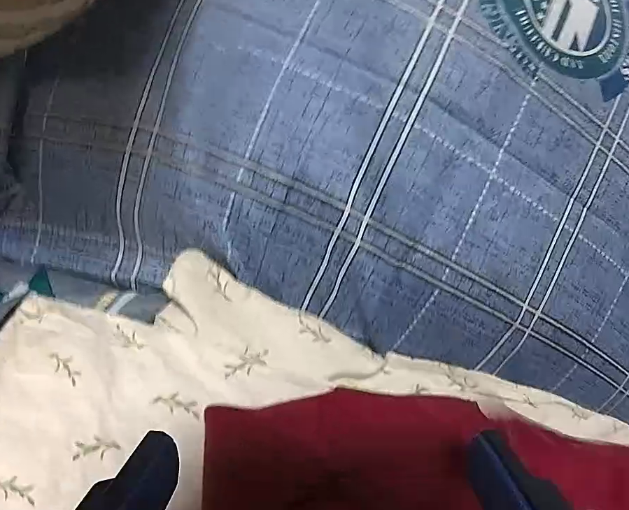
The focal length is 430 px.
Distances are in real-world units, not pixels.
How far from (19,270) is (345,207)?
0.839 feet

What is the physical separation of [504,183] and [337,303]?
0.155m

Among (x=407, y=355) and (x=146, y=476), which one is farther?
(x=407, y=355)

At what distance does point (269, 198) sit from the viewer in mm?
289

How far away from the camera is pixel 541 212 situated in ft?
1.001

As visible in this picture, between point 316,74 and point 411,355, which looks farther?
point 411,355

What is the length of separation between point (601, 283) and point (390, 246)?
0.199 meters

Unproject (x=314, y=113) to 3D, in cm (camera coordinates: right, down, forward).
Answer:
(0.0, -9.5, 28.0)

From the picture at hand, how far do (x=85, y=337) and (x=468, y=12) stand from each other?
344 mm

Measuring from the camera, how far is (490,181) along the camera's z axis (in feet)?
0.977

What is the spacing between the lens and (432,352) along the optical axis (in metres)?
0.334

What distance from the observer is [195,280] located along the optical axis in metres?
0.295

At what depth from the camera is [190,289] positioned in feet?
0.955

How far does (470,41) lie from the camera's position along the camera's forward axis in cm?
27.2

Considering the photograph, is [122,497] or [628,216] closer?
[122,497]

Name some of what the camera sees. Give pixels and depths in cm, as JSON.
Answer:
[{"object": "cream leaf-print sheet", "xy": [93, 401], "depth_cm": 21.0}, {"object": "blue plaid quilt", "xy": [387, 156], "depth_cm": 28.9}]

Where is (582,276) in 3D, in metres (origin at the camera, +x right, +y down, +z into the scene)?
(0.226, 0.011, 0.316)

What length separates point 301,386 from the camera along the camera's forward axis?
27.5cm
